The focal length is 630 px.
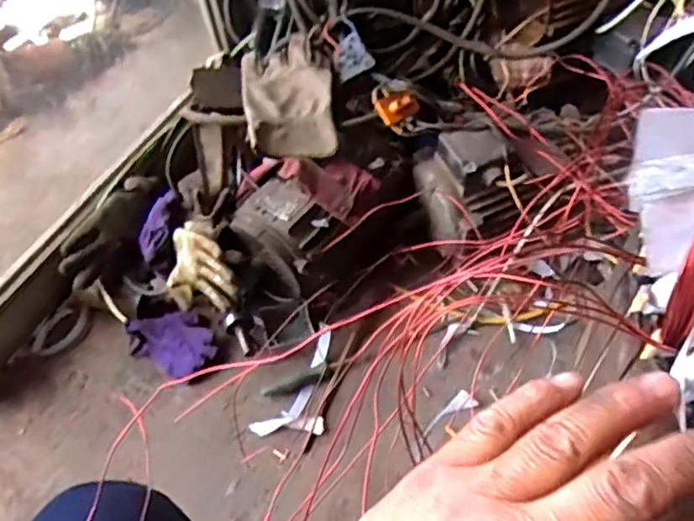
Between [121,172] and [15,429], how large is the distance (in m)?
0.414

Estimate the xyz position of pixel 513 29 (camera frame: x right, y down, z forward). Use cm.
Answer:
(27.3, -37.8, 102.8)

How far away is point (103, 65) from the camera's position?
1.314 m

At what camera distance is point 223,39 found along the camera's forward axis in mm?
1083

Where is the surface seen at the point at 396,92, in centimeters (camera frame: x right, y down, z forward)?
(7.0, -23.9, 88.9)

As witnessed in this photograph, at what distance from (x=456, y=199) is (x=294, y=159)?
0.236 m

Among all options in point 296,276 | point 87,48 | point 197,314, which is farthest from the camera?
point 87,48

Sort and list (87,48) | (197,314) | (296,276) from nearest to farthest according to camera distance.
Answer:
(296,276) < (197,314) < (87,48)

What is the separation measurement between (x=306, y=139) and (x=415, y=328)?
1.033 feet

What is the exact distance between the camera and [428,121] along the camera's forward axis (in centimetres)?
93.5

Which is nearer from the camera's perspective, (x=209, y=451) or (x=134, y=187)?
(x=209, y=451)

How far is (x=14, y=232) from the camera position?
1083 mm

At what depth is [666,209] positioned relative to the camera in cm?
24.5

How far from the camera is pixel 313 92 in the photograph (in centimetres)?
88.8

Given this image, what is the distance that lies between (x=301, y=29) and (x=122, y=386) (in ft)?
1.958

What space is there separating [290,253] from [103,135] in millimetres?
509

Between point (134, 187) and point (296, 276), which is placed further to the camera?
point (134, 187)

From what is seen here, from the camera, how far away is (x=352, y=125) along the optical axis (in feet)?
2.930

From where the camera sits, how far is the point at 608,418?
0.215m

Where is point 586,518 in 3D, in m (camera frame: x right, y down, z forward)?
(0.075, 0.081, 0.196)

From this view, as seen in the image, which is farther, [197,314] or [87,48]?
[87,48]

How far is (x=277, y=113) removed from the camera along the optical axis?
34.08 inches

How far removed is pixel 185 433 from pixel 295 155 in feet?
1.361
